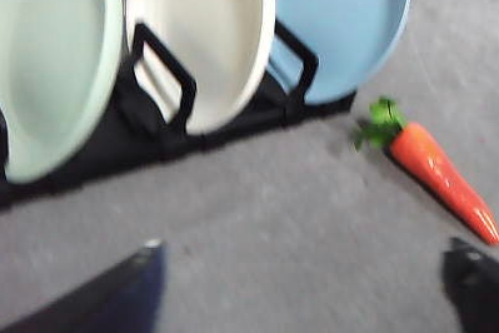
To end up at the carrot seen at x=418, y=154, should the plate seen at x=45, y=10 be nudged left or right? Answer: Right.
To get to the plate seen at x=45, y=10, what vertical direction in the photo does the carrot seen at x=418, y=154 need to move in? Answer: Up.
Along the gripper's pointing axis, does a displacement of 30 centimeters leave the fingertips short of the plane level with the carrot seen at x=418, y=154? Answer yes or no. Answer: Yes.
